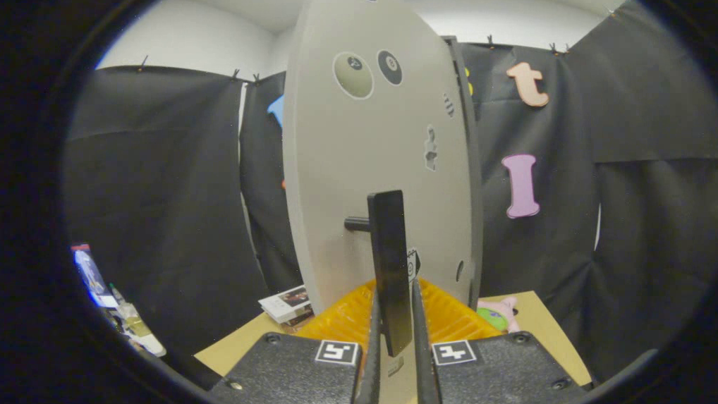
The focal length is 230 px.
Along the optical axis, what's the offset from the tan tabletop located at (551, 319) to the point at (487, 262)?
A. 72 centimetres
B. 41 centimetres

B. 41 centimetres

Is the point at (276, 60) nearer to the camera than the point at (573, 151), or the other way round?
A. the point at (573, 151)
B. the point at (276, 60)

A. the point at (573, 151)

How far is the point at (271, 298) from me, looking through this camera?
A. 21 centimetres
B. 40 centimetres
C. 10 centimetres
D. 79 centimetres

D. 79 centimetres

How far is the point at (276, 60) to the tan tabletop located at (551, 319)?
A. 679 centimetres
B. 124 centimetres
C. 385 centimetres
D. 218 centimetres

D. 218 centimetres

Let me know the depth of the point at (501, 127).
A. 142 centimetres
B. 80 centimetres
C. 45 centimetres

B. 80 centimetres

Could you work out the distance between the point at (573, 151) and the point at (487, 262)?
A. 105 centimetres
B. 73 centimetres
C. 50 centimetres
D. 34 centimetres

B. 73 centimetres

